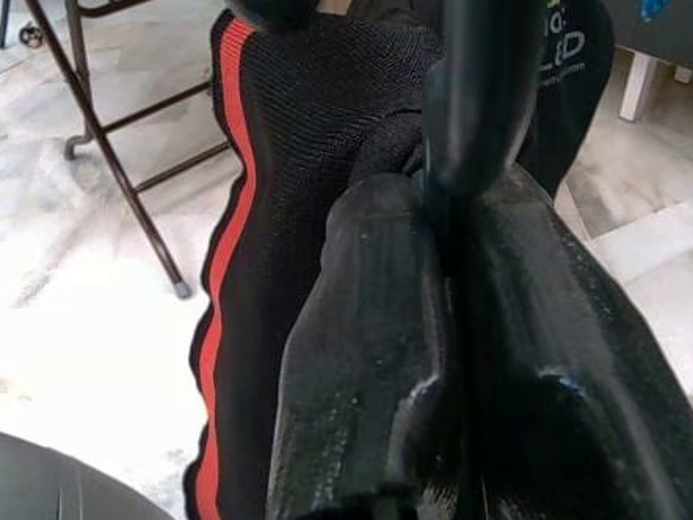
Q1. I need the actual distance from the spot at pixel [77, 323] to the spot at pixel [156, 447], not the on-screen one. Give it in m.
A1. ~0.29 m

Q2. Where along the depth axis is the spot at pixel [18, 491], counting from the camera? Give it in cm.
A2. ~28 cm

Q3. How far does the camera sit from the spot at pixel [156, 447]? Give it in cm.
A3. ~91 cm

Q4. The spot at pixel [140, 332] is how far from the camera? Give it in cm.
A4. ~105 cm

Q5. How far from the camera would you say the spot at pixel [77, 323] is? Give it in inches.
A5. ~42 in

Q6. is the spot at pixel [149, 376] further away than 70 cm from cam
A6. yep

